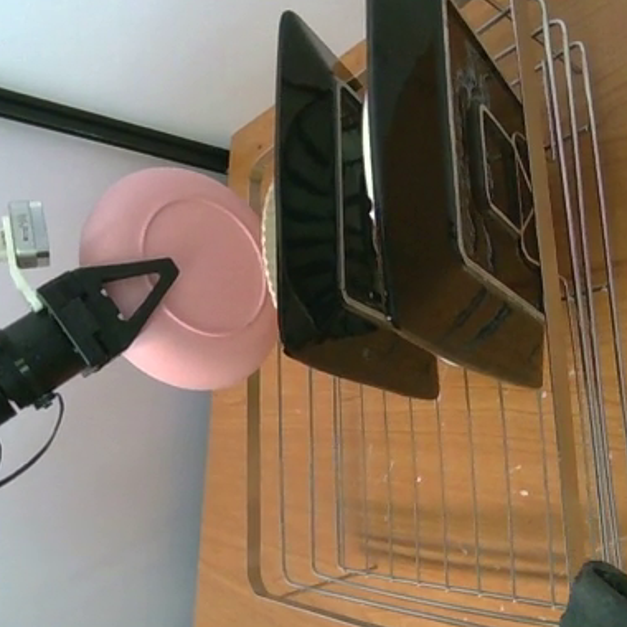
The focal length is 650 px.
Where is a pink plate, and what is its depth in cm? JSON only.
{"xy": [210, 334], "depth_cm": 51.6}
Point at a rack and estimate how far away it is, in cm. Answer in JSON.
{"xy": [438, 523], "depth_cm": 52.3}
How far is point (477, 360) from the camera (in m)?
0.326
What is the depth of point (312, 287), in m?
0.351
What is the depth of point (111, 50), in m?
0.735
